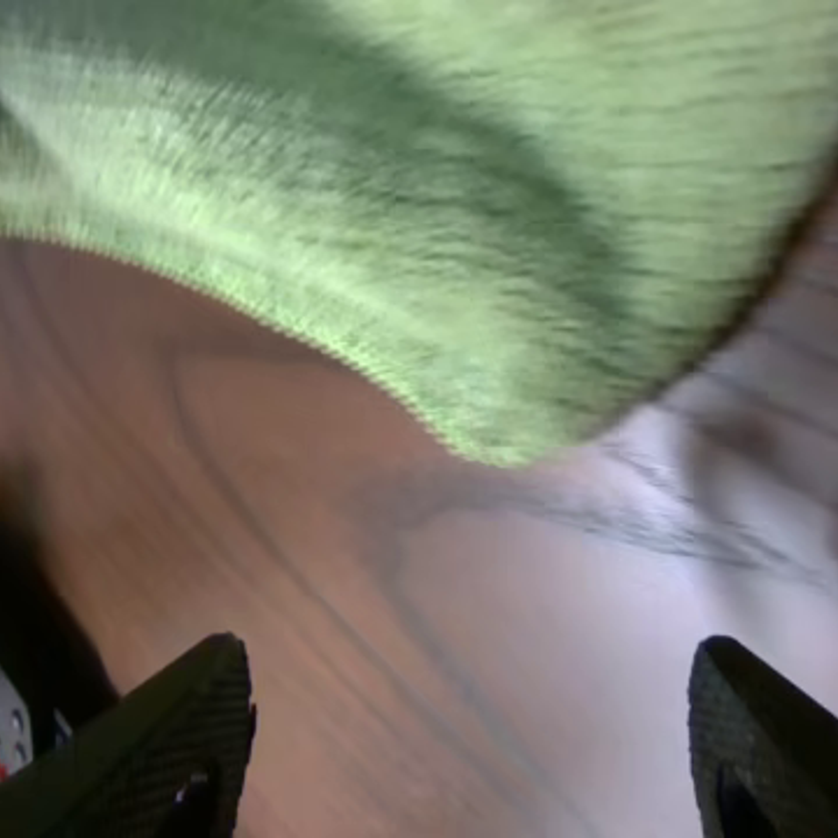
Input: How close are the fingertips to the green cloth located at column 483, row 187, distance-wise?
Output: approx. 0.074 m
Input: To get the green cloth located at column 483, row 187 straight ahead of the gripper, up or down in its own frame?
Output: up
